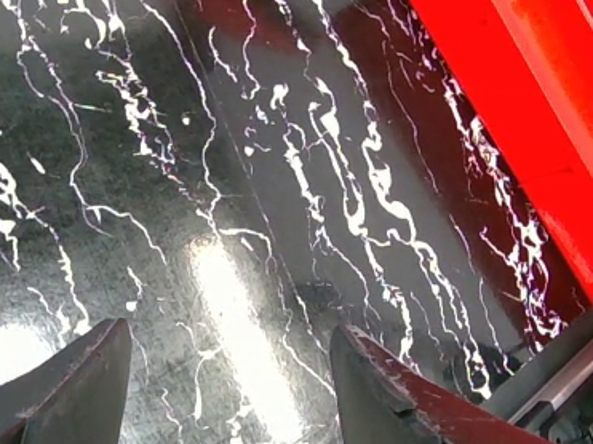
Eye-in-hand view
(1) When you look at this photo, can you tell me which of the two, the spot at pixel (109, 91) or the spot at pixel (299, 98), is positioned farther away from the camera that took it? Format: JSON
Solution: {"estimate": "spot at pixel (299, 98)"}
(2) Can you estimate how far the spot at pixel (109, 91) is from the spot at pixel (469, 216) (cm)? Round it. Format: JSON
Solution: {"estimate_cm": 32}
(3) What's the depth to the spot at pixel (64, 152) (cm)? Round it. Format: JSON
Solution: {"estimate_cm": 35}
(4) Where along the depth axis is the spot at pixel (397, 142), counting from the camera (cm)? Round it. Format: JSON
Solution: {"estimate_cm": 52}
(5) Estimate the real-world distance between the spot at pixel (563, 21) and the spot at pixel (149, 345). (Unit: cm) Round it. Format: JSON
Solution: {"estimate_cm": 60}
